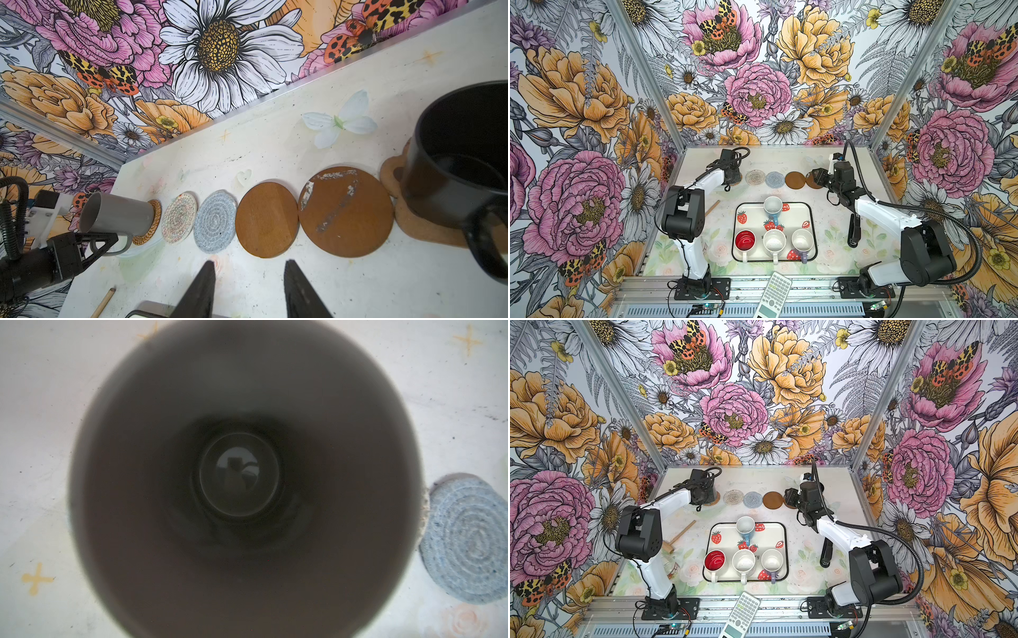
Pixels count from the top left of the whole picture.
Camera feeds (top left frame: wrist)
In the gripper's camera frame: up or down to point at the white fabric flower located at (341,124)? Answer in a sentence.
Head up to aim at the white fabric flower located at (341,124).

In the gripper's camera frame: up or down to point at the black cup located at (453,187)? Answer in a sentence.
Head up to aim at the black cup located at (453,187).

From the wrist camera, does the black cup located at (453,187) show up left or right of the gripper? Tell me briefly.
right

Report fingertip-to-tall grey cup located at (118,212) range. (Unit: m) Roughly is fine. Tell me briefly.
0.39 meters away.

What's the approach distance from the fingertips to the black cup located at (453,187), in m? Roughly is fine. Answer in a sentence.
I'd say 0.04 meters.

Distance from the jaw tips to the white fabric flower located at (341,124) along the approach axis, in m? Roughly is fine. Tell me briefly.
0.23 meters or so.

